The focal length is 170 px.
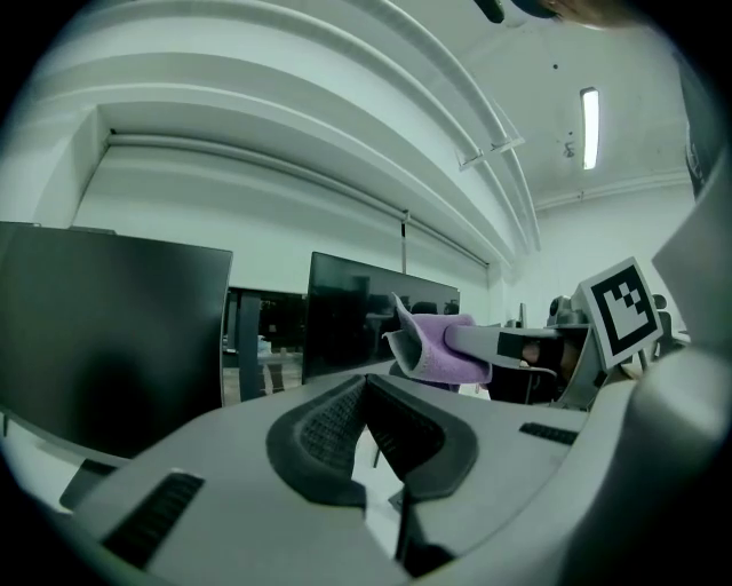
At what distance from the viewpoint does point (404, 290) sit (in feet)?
1.56

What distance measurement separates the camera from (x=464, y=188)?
117.3 cm

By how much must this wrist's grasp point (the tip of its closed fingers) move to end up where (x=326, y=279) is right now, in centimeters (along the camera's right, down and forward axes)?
(-8.6, -7.4, 22.1)

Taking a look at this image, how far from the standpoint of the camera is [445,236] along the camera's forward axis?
145.8cm

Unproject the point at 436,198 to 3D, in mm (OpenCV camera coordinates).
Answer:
(485, -642, 1077)

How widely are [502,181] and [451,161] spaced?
96.1 centimetres

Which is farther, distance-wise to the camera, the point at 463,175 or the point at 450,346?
the point at 463,175

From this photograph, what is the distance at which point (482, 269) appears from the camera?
81.67 inches

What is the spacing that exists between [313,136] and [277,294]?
698 millimetres

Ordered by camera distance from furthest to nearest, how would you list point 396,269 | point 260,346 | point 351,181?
point 396,269, point 351,181, point 260,346

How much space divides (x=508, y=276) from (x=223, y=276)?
3.26m

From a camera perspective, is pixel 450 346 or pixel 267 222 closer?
pixel 450 346

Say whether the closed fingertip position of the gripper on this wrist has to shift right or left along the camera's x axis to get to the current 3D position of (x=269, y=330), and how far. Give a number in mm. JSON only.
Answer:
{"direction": "left", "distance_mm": 425}

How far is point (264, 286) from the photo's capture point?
25.14 inches

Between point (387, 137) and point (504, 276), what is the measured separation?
8.047ft

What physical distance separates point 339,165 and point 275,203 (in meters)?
0.36

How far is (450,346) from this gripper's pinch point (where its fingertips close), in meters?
0.08

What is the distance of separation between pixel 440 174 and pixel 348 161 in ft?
2.21

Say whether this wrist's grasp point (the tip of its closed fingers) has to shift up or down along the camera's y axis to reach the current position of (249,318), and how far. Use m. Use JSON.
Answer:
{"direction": "down", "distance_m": 0.063}

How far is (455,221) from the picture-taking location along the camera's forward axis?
122.8cm

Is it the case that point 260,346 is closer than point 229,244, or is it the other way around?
point 229,244

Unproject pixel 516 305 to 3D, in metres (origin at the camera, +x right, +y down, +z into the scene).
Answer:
(2.626, 0.257, 2.476)

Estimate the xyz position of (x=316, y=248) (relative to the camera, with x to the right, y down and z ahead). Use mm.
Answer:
(-237, -196, 784)

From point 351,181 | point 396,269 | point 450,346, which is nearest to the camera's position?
point 450,346

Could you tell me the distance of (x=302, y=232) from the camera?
0.75 meters

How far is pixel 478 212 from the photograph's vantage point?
4.457ft

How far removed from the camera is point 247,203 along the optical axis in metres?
0.60
